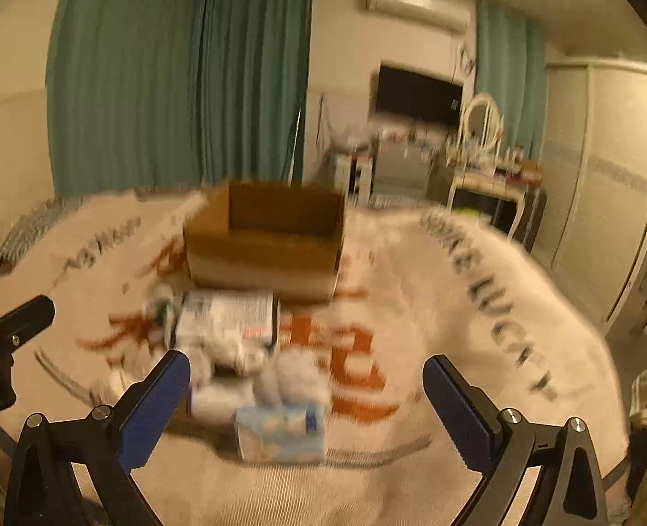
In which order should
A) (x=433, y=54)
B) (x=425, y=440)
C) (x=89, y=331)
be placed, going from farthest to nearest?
(x=433, y=54) > (x=89, y=331) > (x=425, y=440)

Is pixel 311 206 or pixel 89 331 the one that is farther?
pixel 311 206

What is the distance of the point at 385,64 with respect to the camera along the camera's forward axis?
1.703 metres

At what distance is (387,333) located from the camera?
0.343 m

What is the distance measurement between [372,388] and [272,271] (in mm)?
189

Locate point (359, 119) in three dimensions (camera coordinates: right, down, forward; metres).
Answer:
(0.296, -1.129, 1.981)

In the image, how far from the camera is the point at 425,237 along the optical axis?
0.493 metres

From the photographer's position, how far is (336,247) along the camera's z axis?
1.120 ft

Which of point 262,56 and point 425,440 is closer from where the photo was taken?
point 425,440

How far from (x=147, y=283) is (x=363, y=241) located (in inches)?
16.21

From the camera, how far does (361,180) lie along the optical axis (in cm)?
183.3

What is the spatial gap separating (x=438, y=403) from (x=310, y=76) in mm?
2327

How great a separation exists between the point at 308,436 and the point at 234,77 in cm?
243.9

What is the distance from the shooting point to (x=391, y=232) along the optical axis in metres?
0.571

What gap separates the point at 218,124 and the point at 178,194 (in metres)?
1.685

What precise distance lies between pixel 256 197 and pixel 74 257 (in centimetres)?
38.7

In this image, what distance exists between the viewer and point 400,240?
1.744ft

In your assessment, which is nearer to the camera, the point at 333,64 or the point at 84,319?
the point at 84,319

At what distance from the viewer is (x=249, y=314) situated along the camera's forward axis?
283 mm

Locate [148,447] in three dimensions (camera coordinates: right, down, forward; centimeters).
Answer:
(-5.4, 5.8, 6.1)

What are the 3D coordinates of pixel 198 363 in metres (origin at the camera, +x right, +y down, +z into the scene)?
(-0.108, 0.087, 0.215)

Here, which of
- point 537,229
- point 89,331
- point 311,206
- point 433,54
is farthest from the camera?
point 537,229

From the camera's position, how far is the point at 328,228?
0.521 meters
